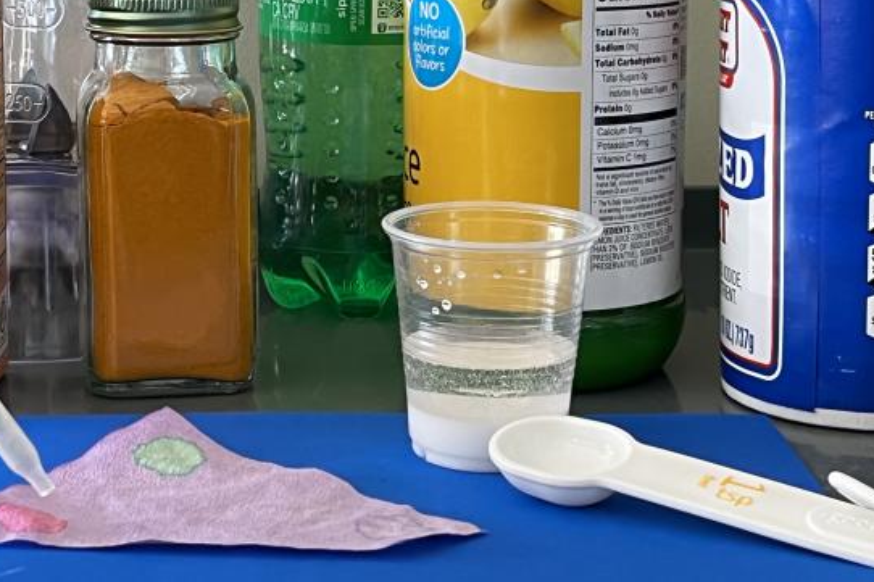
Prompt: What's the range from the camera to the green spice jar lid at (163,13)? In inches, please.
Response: 27.1 inches

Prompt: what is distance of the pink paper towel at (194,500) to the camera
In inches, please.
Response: 24.7 inches

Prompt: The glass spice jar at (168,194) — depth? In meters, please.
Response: 0.695 meters

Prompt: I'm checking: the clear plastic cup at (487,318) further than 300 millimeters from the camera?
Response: yes

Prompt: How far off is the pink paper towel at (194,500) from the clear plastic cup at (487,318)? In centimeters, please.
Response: 8.8 centimeters

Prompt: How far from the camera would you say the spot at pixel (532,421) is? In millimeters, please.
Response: 655 millimeters

